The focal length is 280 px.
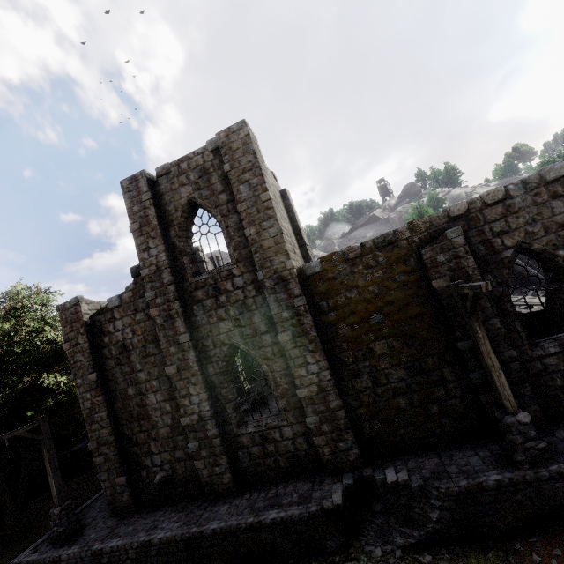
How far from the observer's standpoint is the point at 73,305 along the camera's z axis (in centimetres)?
1234

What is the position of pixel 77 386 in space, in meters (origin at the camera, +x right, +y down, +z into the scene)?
(-8.76, 4.48, 12.11)

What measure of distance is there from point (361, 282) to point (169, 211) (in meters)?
8.16

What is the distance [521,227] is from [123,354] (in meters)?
15.1

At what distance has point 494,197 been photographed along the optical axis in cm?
869

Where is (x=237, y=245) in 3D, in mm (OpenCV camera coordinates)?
(-1705, -1401, 10805)

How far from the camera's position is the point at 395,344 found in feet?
30.6

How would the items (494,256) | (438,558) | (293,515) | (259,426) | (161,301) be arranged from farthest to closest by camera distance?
(161,301), (259,426), (494,256), (293,515), (438,558)

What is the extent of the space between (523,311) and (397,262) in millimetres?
8455

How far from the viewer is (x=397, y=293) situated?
9.34m

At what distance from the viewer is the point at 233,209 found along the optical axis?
1092 centimetres

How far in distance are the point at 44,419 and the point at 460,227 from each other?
57.1ft

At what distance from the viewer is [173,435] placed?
11.2 m

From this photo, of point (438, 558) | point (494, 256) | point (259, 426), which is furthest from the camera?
point (259, 426)

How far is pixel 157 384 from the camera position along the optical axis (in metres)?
11.4

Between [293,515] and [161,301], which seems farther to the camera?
[161,301]

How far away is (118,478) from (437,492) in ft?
38.6

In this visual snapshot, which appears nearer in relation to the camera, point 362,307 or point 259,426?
point 362,307

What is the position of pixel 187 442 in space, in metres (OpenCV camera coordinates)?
(-3.71, 6.29, 11.03)

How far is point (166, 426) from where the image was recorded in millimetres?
11281

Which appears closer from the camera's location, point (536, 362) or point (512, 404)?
point (512, 404)

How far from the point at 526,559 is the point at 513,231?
816 cm

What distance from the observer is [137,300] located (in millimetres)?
11797
